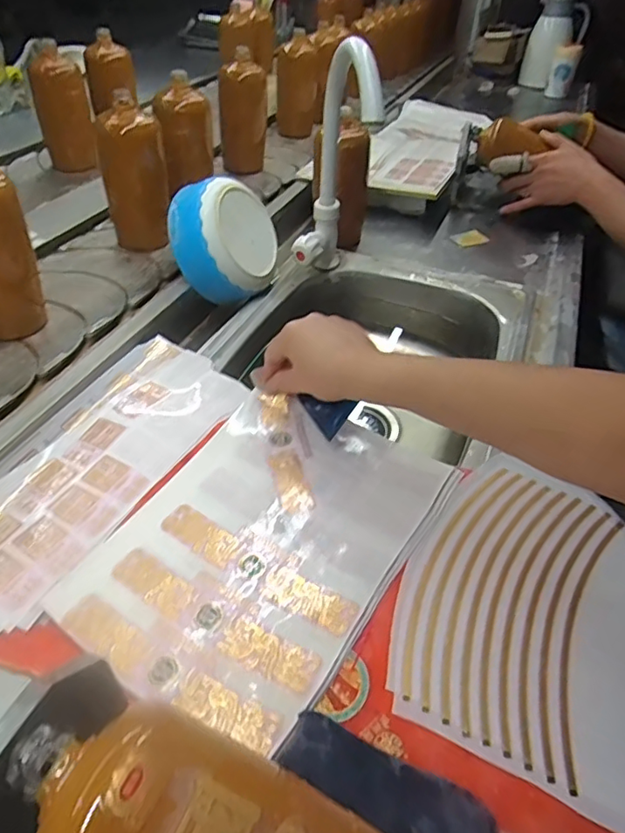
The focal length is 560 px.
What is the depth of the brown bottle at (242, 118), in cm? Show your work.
Edges: (243, 46), (242, 175)
True size: about 22.7 cm
Size in the image = sqrt((243 - 242)^2 + (175 - 46)^2) = 129 px
Depth = focal length * true size / size in the image = 560 * 22.7 / 129 = 98.5 cm
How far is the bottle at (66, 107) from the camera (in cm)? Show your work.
Edges: (48, 39), (77, 172)
True size: about 23.0 cm
Size in the image = sqrt((77 - 48)^2 + (172 - 39)^2) = 136 px
Depth = focal length * true size / size in the image = 560 * 23.0 / 136 = 94.7 cm
